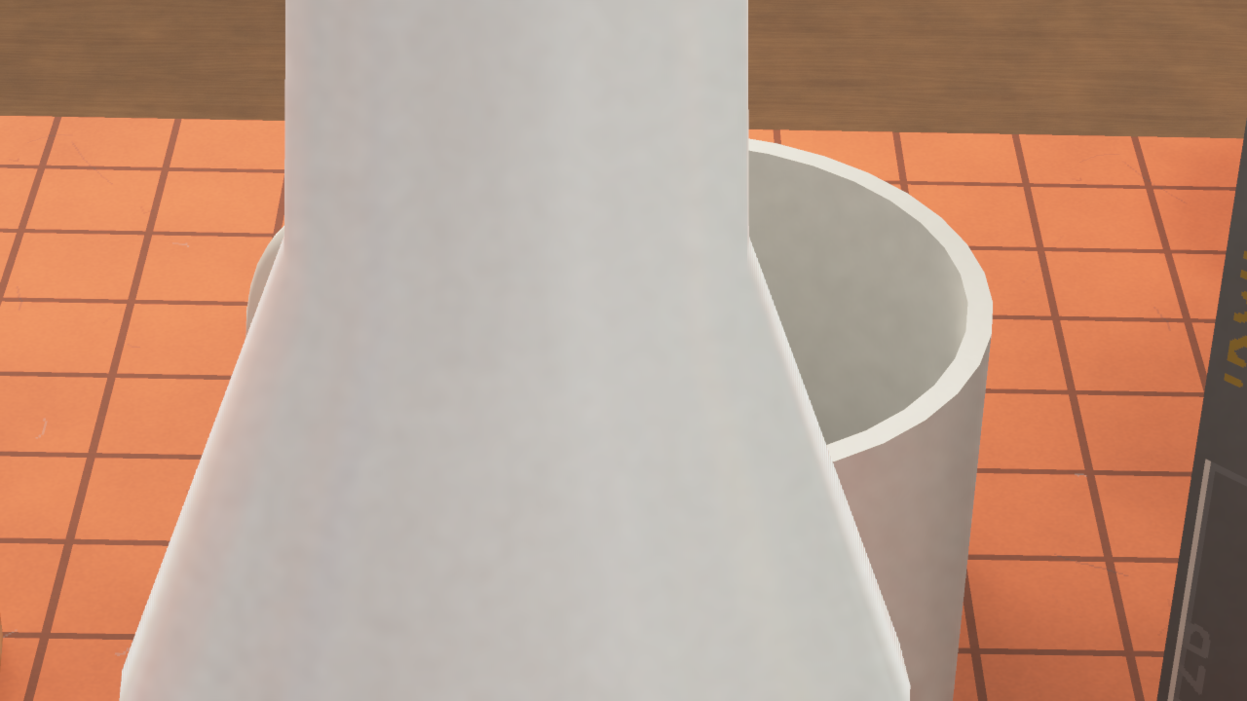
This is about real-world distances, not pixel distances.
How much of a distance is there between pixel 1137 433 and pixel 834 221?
129 mm

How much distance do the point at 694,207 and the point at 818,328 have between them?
0.205 meters

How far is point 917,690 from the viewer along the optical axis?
1.192 ft

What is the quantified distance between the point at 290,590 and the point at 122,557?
10.59 inches

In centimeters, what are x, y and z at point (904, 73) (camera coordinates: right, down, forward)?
(17.9, -17.7, 190.4)

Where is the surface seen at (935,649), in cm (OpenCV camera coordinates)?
(3.8, 3.7, 36.4)

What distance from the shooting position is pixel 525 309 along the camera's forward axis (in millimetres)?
190

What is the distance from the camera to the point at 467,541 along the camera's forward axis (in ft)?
0.641

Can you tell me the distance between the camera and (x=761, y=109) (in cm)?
186.0

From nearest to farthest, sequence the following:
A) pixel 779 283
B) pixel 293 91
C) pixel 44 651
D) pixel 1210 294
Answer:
pixel 293 91 < pixel 779 283 < pixel 44 651 < pixel 1210 294

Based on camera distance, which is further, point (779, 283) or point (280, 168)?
point (280, 168)

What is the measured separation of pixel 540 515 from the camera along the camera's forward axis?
0.640ft

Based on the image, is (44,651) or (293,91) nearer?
(293,91)

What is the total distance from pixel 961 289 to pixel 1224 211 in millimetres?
210

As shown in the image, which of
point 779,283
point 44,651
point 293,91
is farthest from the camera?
point 44,651

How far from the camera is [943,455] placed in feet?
1.131

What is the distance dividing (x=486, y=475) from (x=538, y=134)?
0.024m

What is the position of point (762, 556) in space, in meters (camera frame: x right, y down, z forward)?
(0.009, 0.014, 0.204)

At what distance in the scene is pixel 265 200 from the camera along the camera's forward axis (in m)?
0.556

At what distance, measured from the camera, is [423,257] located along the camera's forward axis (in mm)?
189

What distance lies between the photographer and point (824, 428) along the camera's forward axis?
40.4 cm

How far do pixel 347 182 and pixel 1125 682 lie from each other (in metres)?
0.276
